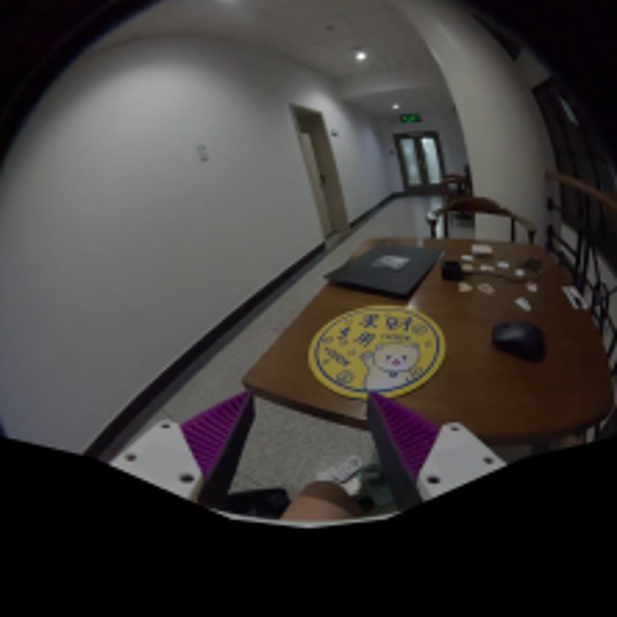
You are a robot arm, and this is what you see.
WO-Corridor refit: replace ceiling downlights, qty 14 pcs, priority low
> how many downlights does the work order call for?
The work order calls for 14 pcs.
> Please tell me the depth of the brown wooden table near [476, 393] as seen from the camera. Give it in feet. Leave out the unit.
0.8
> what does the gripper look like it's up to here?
It's open and facing a table with assorted items, probably about to pick up or move one of them.
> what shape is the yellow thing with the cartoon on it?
round, a flat disc
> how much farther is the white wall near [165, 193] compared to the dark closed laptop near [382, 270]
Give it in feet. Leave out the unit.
2.5
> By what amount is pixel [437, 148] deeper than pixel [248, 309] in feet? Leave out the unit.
7.9
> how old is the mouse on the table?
Can't tell its age from a photo.
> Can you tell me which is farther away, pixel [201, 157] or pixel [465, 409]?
pixel [201, 157]
